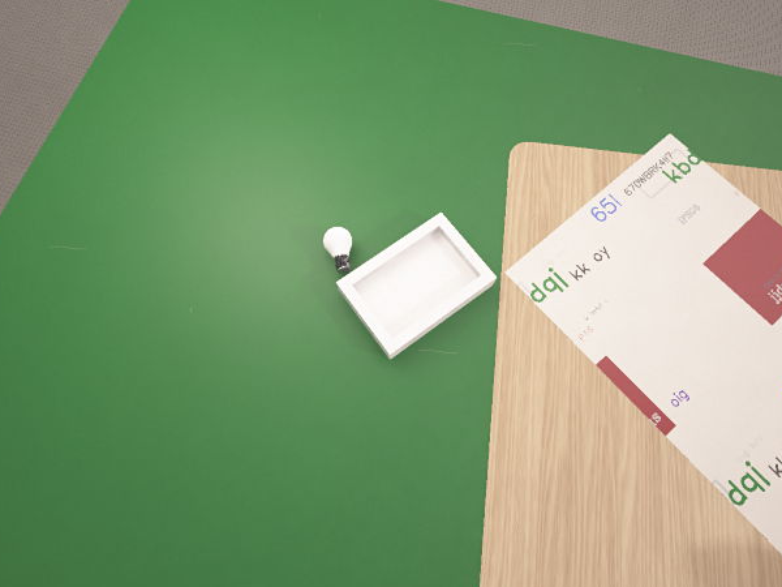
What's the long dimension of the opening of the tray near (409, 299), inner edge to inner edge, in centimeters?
8.6
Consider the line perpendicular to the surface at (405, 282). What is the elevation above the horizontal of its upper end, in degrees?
90
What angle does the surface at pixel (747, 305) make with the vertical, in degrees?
90
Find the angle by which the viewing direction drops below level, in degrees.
71
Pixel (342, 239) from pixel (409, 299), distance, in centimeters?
7.2
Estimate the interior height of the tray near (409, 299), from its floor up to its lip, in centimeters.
0.9
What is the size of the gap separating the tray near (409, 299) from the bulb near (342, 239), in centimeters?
0.5
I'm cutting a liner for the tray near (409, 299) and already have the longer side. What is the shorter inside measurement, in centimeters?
5.3
